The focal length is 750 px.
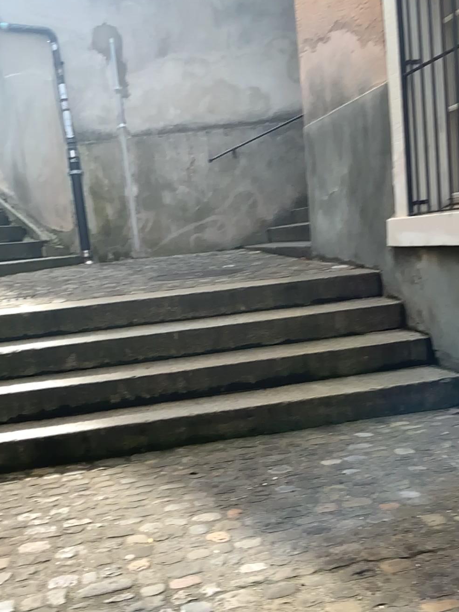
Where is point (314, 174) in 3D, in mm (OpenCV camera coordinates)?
(550, -846, 4907)

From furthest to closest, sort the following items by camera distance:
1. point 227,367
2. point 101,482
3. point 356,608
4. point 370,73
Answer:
point 370,73 > point 227,367 > point 101,482 > point 356,608

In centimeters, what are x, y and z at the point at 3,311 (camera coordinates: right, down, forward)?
(-129, 3, 427)

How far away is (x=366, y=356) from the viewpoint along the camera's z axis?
3877 millimetres

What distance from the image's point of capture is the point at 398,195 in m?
4.08

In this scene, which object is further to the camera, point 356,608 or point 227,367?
point 227,367

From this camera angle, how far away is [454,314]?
3.52 metres

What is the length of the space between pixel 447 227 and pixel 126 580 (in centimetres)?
212

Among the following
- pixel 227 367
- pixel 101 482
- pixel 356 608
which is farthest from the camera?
pixel 227 367

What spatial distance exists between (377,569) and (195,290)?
104 inches

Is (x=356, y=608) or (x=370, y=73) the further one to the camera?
(x=370, y=73)

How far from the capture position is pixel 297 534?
7.49ft

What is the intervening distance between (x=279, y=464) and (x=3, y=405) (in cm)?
139

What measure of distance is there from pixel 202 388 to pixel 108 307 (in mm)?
908

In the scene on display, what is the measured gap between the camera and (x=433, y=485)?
2.59 metres

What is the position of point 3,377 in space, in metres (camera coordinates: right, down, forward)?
(-1.13, 0.36, 3.70)

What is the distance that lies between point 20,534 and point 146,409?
43.6 inches

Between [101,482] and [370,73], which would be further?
[370,73]

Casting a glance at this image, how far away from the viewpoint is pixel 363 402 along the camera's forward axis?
3645 mm

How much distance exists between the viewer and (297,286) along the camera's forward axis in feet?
14.5

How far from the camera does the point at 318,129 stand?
4719mm

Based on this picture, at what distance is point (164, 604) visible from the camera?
191 cm

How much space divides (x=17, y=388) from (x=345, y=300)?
1883 millimetres
